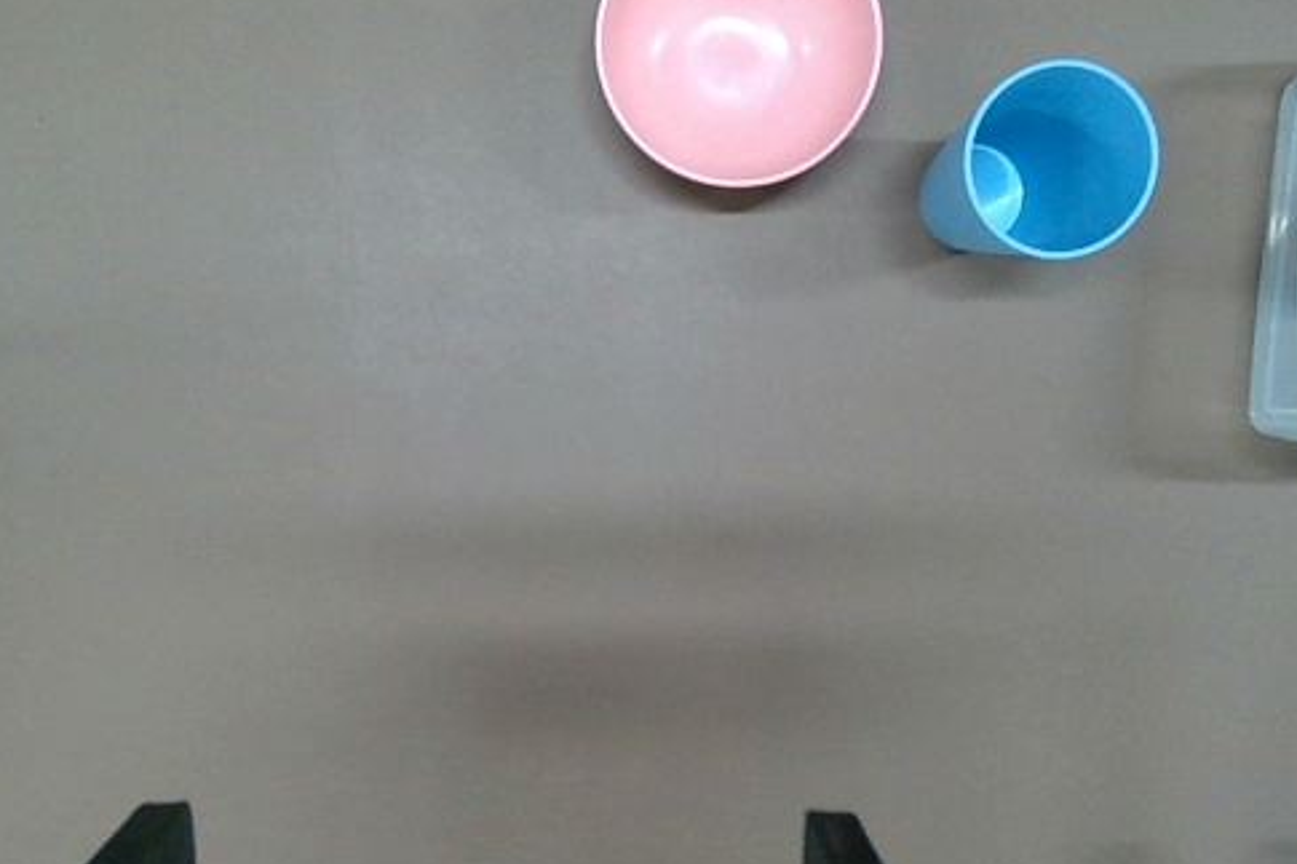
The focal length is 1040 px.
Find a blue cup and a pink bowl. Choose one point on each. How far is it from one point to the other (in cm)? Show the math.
Blue cup: at (1046, 172), depth ≈ 51.5 cm
Pink bowl: at (739, 36), depth ≈ 52.5 cm
Gap across the image ≈ 16.8 cm
Depth gap = 52.5 - 51.5 = 1.0 cm
Distance = sqrt(gap across the image^2 + depth gap^2) = sqrt(16.8^2 + 1.0^2) = 16.8 cm
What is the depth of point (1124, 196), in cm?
45.5
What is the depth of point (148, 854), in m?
0.133
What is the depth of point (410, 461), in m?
0.560
